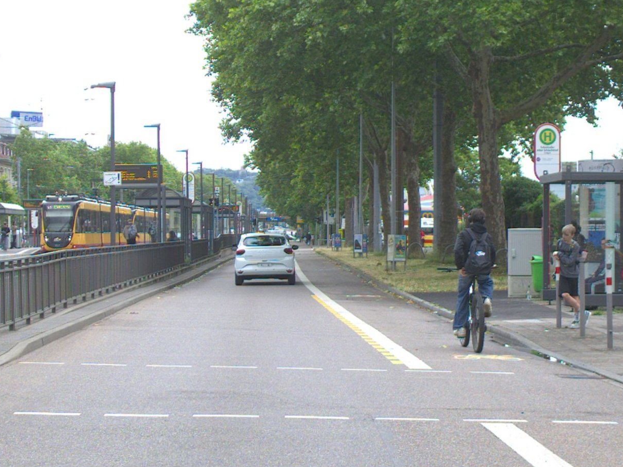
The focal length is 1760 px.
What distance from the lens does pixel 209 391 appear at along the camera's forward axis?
15.9 metres

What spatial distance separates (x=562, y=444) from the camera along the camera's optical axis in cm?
1249

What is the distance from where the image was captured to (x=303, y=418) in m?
13.7

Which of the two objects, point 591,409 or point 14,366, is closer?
point 591,409

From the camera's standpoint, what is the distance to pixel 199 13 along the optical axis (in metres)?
55.3

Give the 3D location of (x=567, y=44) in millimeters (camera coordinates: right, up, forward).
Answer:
(7931, 5826, 54938)

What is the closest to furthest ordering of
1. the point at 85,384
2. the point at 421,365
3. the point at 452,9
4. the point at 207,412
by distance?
1. the point at 207,412
2. the point at 85,384
3. the point at 421,365
4. the point at 452,9

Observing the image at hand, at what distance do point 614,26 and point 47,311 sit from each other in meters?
31.6

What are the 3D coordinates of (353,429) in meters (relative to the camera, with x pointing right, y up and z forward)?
(0.31, -1.44, 12.99)

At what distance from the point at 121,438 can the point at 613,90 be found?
5302 cm

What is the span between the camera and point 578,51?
61364 mm

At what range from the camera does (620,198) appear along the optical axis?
115 feet

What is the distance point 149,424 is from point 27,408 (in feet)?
4.58

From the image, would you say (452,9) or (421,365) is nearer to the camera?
(421,365)

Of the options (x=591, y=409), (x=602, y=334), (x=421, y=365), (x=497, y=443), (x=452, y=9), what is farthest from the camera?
(x=452, y=9)

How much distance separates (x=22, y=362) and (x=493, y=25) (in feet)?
81.7

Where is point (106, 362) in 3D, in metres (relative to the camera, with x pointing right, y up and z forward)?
(-2.25, -1.40, 19.14)

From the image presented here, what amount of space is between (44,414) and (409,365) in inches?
271

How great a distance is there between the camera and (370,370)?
18.8 meters

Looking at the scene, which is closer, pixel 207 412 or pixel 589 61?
pixel 207 412

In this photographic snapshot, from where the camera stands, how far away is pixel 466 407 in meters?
15.0

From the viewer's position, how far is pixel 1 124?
21930mm

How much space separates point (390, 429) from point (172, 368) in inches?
238
